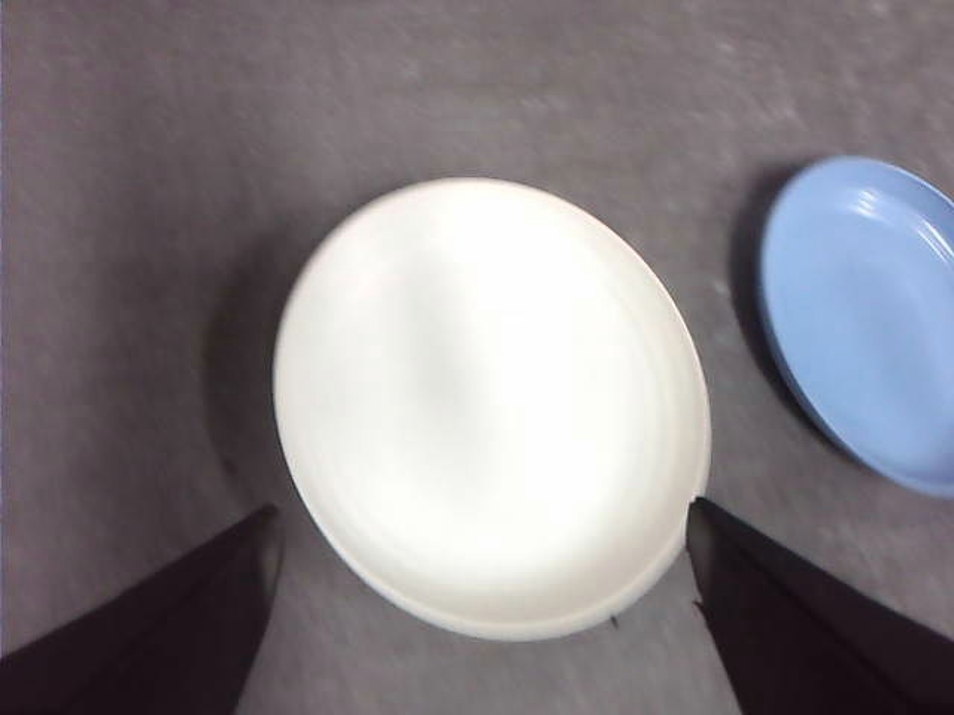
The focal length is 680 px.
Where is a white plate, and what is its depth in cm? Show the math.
Position in the image: (492, 404)
Edge pixels: (491, 180), (491, 638)
Size in pixels = 638 - 180 = 458 px
Real size: about 20.8 cm
Distance = focal length * real size / size in pixels = 680 * 20.8 / 458 = 30.9 cm
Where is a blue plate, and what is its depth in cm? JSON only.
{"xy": [872, 319], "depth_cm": 41.1}
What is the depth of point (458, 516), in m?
0.301
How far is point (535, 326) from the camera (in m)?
0.342
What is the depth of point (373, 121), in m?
0.352
